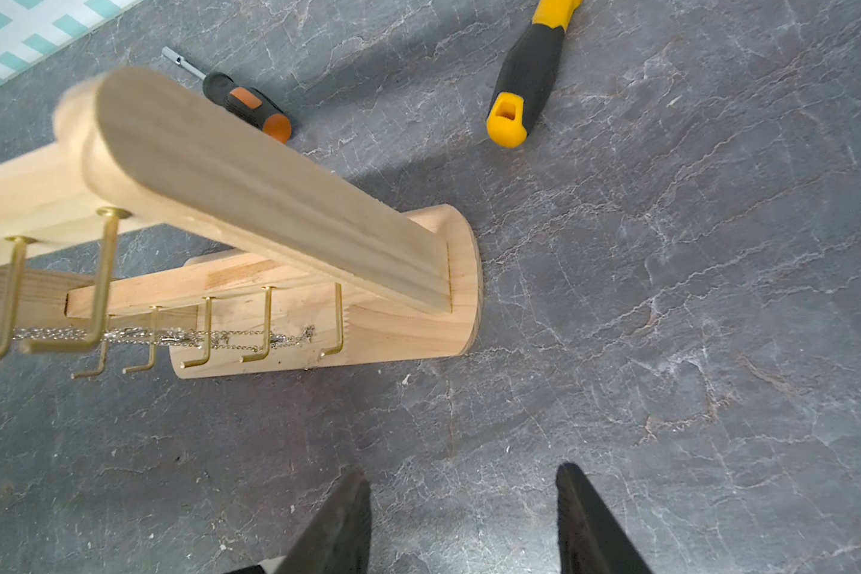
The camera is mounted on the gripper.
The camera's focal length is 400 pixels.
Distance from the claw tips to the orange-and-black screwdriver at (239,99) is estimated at 327mm.
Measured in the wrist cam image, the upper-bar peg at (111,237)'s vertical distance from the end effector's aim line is 50mm up.
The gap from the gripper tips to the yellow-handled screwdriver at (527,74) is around 219mm.
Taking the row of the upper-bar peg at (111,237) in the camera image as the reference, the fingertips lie below it.
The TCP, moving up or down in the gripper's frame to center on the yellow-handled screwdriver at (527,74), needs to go 80mm up.
